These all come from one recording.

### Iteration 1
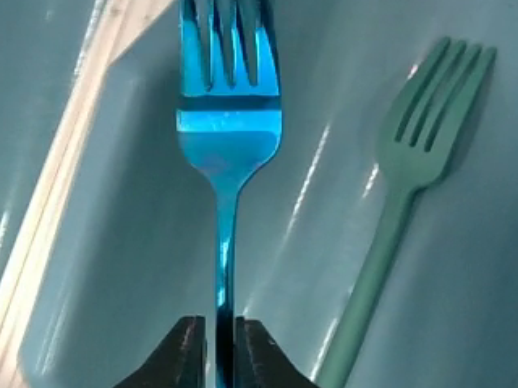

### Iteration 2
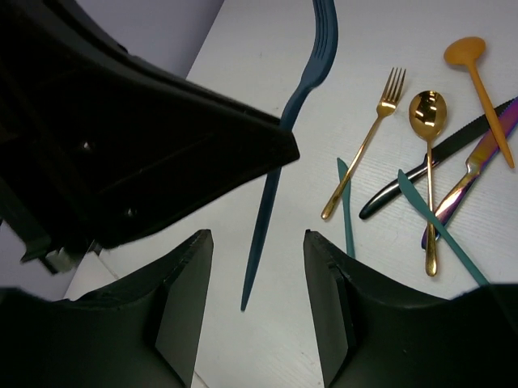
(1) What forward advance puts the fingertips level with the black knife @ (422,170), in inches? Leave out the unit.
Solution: 6.8
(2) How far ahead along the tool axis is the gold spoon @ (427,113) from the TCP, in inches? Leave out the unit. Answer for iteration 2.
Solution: 8.7
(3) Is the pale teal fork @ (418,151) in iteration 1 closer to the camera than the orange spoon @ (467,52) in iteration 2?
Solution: yes
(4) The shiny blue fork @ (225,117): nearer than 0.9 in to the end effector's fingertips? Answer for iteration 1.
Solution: no
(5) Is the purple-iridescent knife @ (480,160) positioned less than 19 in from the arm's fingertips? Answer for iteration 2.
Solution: yes
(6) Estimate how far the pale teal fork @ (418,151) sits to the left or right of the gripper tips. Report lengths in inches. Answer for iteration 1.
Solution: 2.3 right
